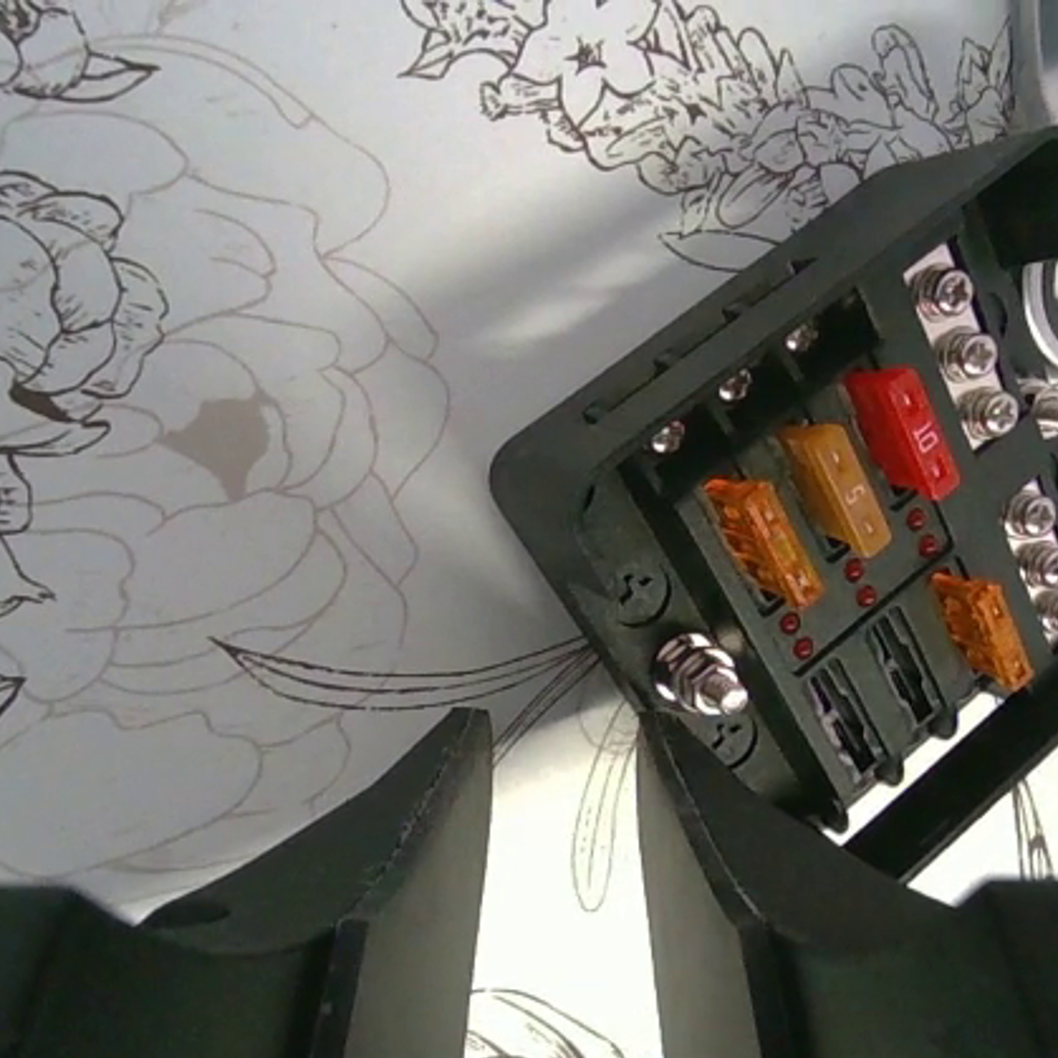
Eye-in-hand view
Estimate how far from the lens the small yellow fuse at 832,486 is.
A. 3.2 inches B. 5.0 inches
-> B. 5.0 inches
